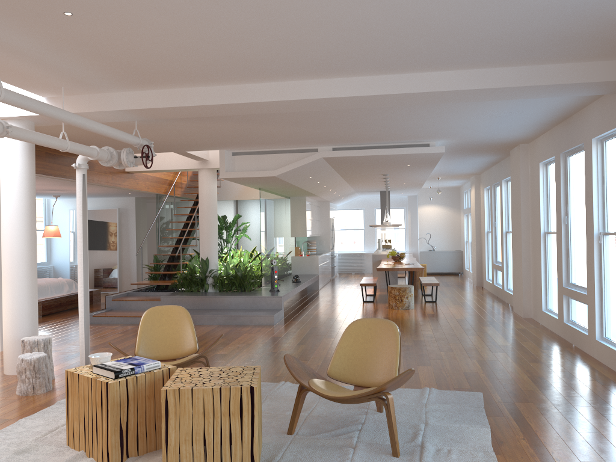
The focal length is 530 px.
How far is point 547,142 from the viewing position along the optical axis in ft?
23.8

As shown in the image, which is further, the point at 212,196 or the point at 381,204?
the point at 381,204

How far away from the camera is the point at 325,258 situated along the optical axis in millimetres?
14154

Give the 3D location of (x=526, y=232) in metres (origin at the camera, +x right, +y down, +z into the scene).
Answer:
(3.39, 0.02, 8.29)

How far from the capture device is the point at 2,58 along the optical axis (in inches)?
163

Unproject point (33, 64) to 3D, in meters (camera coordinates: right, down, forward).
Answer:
(-2.20, -1.34, 4.29)

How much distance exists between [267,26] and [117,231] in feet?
34.8

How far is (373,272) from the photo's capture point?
12951mm

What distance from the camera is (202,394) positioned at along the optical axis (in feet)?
10.1

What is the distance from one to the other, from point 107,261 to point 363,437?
11.0 meters

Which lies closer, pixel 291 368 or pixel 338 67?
pixel 291 368

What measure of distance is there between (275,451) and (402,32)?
2960mm

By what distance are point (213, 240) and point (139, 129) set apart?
11.0ft

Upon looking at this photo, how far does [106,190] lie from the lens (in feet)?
36.7

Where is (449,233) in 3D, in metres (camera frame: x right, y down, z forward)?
(4.46, 0.07, 16.87)

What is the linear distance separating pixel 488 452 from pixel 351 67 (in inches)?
123

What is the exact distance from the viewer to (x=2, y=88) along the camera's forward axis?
3737mm

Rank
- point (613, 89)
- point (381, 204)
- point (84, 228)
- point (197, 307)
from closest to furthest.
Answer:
point (613, 89) < point (84, 228) < point (197, 307) < point (381, 204)

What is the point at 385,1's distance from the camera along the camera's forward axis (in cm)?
324

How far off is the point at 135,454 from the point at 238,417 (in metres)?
0.79

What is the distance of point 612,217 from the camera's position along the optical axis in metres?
5.44

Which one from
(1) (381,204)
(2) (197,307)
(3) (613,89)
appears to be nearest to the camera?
(3) (613,89)

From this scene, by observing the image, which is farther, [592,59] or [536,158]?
[536,158]
